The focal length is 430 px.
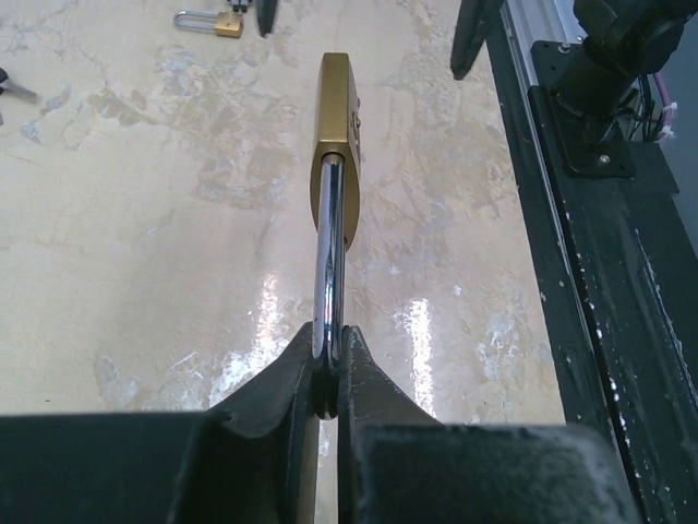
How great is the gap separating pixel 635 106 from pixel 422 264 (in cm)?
30.9

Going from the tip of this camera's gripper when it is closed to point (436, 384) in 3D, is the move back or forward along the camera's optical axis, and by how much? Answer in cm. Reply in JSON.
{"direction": "forward", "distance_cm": 16.2}

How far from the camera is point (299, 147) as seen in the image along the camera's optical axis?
15.78 inches

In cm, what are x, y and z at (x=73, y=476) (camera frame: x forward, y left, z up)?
(3.1, 2.1, -1.5)

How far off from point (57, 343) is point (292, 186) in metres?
0.215

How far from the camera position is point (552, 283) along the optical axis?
363mm

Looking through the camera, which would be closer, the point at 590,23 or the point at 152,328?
the point at 152,328

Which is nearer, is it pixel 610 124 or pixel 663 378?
pixel 663 378

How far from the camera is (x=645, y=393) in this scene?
0.318 metres

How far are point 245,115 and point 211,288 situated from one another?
186mm

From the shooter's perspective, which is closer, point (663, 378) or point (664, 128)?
point (663, 378)

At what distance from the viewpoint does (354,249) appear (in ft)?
1.167

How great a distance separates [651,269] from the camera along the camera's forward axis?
36.8 cm

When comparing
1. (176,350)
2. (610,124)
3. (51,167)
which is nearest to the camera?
(176,350)

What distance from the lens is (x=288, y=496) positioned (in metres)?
0.083

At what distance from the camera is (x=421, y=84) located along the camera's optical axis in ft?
1.512

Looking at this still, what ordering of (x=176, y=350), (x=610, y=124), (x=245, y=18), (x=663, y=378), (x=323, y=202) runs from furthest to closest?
(x=245, y=18) → (x=610, y=124) → (x=663, y=378) → (x=176, y=350) → (x=323, y=202)

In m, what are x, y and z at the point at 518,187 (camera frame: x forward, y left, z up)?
(0.408, -0.156, 0.075)

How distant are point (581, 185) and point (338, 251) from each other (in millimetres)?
366

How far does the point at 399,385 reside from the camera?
1.007ft

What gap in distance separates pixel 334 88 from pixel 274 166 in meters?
0.260

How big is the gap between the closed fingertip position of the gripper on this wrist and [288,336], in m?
0.175

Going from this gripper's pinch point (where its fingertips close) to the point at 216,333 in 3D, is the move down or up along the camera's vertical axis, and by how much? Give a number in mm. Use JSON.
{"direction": "down", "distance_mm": 25}

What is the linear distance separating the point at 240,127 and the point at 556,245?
314mm

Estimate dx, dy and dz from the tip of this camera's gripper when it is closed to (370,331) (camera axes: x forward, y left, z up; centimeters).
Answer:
(17.6, -1.9, -2.6)

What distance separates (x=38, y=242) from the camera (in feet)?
1.081

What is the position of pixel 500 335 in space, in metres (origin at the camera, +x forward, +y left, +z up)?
(0.333, -0.113, -0.055)
